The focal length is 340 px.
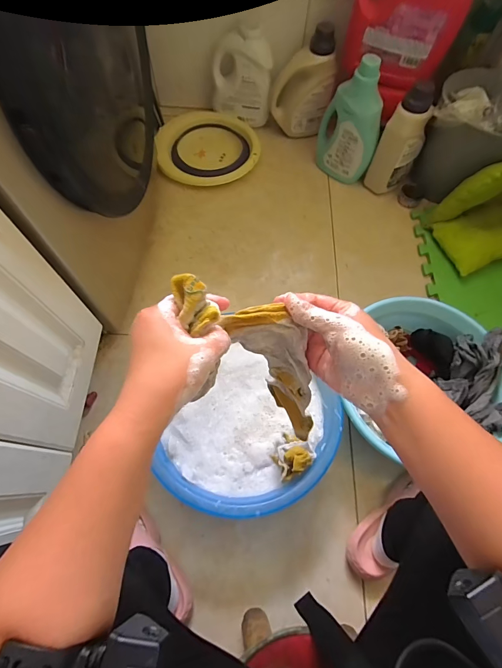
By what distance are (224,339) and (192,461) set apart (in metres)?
0.413

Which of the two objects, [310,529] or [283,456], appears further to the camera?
[310,529]

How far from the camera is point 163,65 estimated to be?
1063 millimetres

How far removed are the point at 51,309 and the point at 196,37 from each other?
40.06 inches

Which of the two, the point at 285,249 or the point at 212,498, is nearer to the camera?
the point at 212,498

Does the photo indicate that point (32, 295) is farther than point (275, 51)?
No

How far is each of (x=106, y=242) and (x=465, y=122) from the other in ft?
2.875

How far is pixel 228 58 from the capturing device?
3.126ft

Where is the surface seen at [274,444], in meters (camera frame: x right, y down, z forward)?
(0.043, 0.206, 0.623)

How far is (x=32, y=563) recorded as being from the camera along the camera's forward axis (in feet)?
0.629

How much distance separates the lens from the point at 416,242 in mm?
937

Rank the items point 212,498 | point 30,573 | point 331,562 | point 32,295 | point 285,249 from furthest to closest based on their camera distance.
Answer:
point 285,249 > point 331,562 > point 212,498 > point 32,295 > point 30,573

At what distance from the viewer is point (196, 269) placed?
87.2cm

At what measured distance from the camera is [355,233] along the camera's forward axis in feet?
3.114

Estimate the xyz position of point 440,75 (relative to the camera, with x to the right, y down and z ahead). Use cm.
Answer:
(54.3, -74.2, 96.1)

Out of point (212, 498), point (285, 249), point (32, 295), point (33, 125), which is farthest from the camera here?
point (285, 249)

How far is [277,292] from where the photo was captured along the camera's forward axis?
0.869 m

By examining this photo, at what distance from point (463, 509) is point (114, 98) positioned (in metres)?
0.914

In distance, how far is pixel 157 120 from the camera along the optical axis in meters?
1.060

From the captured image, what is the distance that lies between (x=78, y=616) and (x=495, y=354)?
29.21 inches

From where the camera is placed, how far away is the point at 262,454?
0.615m

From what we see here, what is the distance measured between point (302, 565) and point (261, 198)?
0.910 meters

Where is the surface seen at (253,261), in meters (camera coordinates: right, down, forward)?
(0.006, -0.196, 0.905)
